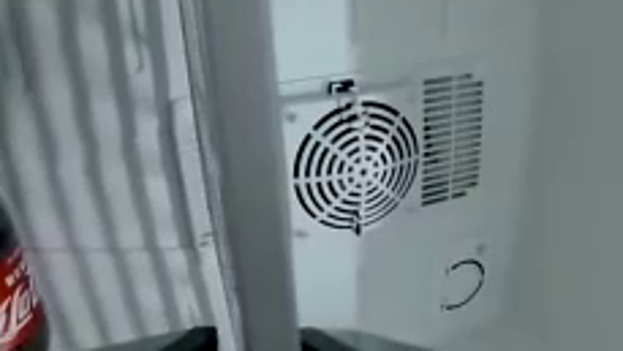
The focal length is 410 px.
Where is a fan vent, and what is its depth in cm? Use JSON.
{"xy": [357, 161], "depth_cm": 23.7}
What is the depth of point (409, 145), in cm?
24.1
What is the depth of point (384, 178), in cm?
24.3
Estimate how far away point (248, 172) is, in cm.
7.1
